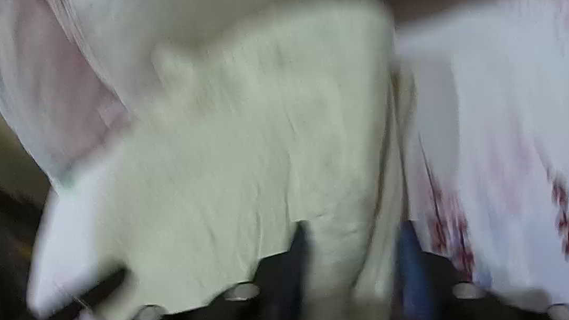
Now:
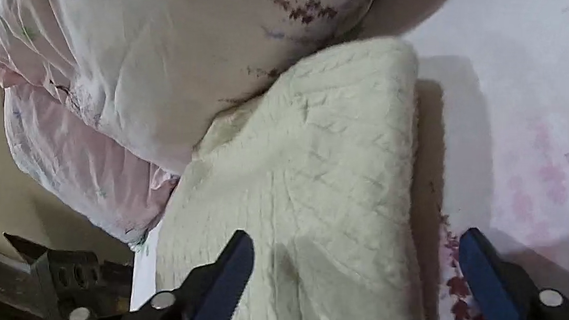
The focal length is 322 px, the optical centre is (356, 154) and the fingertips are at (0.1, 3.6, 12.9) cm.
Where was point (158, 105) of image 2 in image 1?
[162, 18]
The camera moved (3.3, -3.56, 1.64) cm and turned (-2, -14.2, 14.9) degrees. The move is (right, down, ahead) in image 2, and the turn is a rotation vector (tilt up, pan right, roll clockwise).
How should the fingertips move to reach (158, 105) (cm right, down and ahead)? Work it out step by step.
Match in image 1: (162, 18)
Lens distortion: too large to triangulate
Depth ≈ 22.6 cm
Right of the camera ≈ -16.3 cm
Down from the camera ≈ -4.0 cm
Offset = (right, down, depth) − fingertips = (-16.3, -4.0, 22.6) − (0.1, 3.6, 12.9) = (-16.4, -7.6, 9.7) cm
Between the fingers? no
